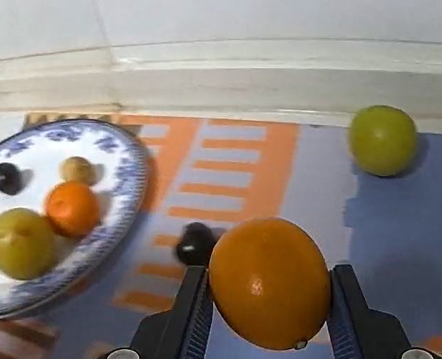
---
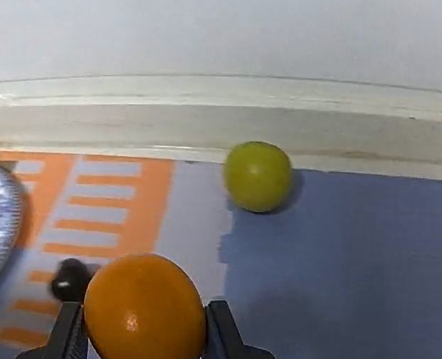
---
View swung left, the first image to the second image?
No.
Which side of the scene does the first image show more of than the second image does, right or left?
Left.
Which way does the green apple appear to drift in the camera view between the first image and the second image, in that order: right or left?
Left.
